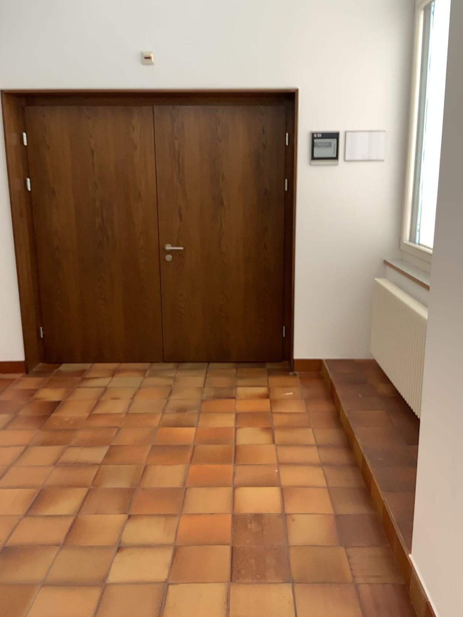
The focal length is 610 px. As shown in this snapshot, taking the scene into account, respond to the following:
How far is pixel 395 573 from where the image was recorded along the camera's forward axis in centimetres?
243

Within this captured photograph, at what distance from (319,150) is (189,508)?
287cm

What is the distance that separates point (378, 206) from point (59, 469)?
3.01 m

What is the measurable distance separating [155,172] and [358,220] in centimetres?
167

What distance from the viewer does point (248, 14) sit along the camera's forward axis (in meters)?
4.43

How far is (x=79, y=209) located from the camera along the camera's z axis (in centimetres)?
501

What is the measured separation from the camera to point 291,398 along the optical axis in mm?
4375

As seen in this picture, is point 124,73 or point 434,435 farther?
point 124,73

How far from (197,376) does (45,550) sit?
2385 millimetres

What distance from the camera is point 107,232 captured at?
5033 millimetres

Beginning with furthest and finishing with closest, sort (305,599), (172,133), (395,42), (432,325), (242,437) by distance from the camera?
(172,133) > (395,42) > (242,437) > (305,599) > (432,325)

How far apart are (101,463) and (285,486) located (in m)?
1.05

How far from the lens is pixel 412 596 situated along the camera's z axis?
7.48 ft

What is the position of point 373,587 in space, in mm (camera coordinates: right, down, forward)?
(557, 1100, 2355)

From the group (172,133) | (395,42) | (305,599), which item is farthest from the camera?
(172,133)

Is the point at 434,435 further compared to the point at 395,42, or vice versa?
the point at 395,42

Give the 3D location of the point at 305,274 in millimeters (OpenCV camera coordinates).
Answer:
(584, -270, 4795)

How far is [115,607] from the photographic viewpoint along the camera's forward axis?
7.45 feet

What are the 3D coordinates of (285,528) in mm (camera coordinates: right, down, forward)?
(250, 1020, 2785)

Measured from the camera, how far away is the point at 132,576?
2.44 meters

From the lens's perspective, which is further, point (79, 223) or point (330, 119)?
point (79, 223)

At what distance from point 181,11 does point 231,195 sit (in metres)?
1.38

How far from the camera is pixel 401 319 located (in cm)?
396
